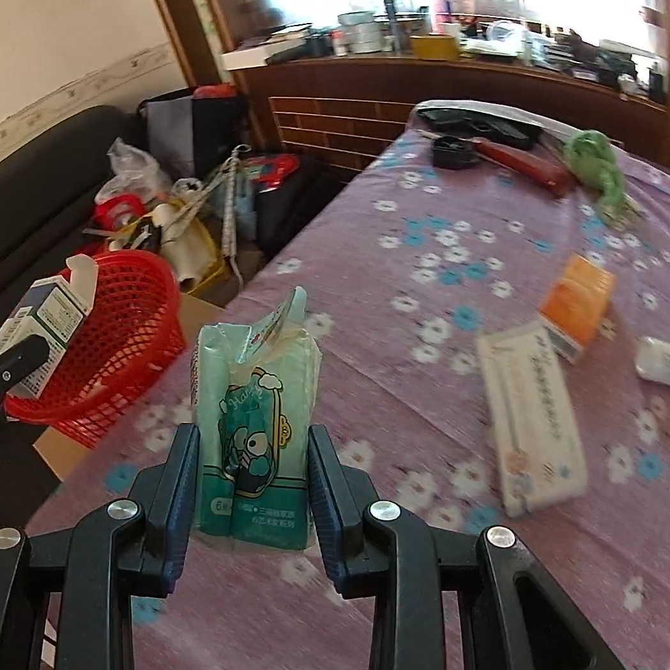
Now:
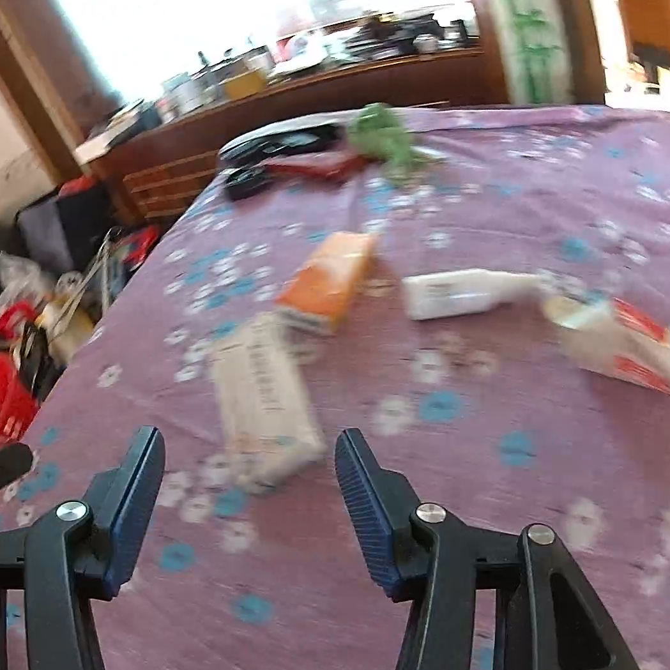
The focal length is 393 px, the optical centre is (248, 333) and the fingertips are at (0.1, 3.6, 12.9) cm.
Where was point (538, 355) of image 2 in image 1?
out of view
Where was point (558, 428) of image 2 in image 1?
out of view
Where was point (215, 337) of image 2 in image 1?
[455, 322]
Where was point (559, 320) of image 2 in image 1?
out of view
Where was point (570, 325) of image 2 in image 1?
out of view
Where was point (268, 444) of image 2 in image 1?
[551, 472]
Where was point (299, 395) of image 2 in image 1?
[575, 427]
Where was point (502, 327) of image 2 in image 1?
out of view
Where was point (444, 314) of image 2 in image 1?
[661, 381]
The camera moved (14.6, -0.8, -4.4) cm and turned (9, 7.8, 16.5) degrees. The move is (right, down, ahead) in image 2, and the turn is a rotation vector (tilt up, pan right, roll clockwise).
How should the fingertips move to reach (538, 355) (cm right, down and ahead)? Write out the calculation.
In image 1: out of view, so can't triangulate
Estimated depth ≈ 19.8 cm
Right of the camera ≈ 18.3 cm
Down from the camera ≈ 1.4 cm
Offset = (right, down, depth) − fingertips = (18.3, 1.4, 19.8) − (0.1, 3.6, 12.9) = (18.2, -2.2, 6.9) cm
Between the fingers? no
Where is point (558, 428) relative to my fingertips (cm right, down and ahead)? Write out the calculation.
In image 1: out of view, so can't triangulate
Estimated depth ≈ 16.2 cm
Right of the camera ≈ 17.2 cm
Down from the camera ≈ 5.2 cm
Offset = (right, down, depth) − fingertips = (17.2, 5.2, 16.2) − (0.1, 3.6, 12.9) = (17.1, 1.6, 3.3) cm
Between the fingers? no
